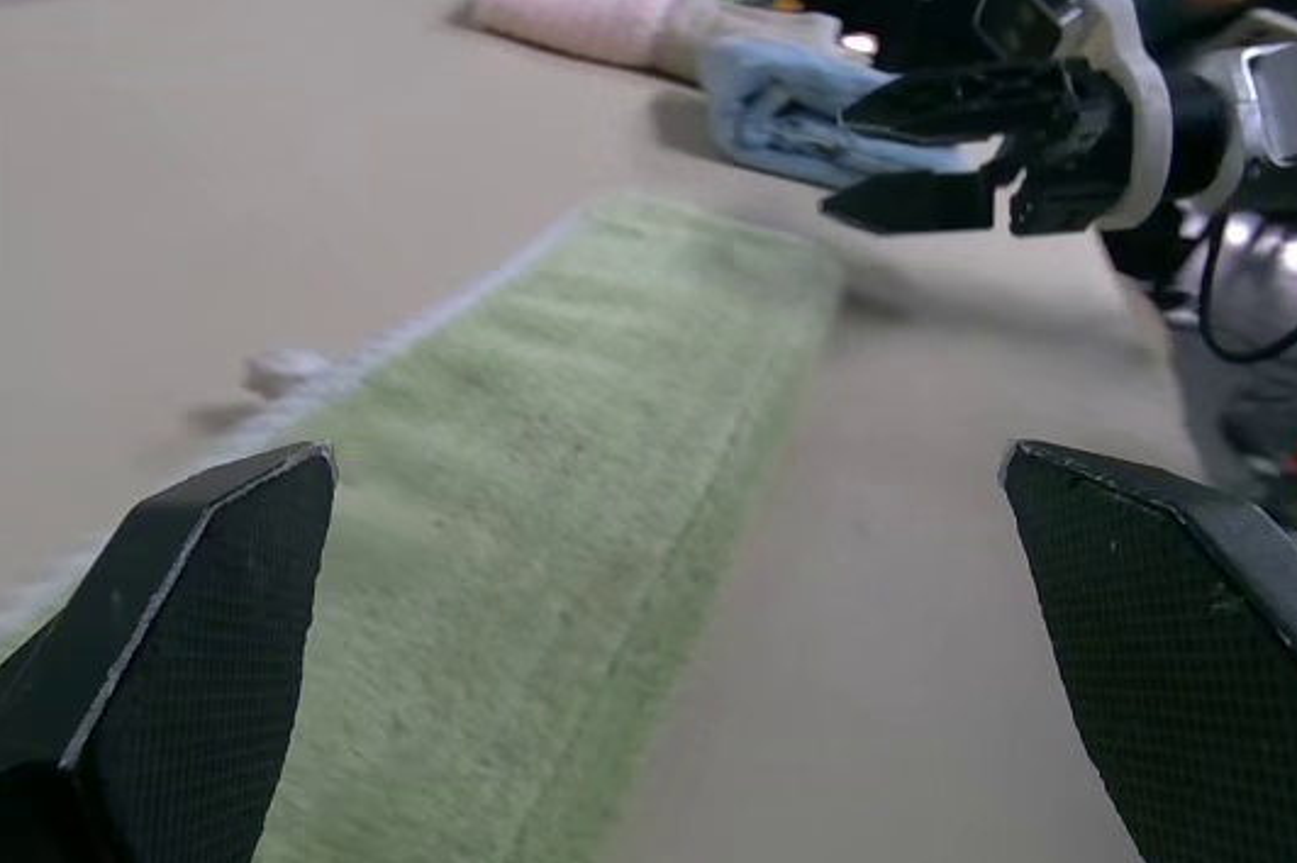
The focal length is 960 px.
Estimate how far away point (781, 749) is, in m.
0.19
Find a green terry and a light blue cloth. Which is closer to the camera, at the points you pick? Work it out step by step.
Green terry: pixel (554, 461), depth: about 25.3 cm
Light blue cloth: pixel (781, 96), depth: about 50.9 cm
Depths: 25.3 < 50.9
Closer to the camera: green terry
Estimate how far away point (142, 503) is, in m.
0.08
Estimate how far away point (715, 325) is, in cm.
34.0
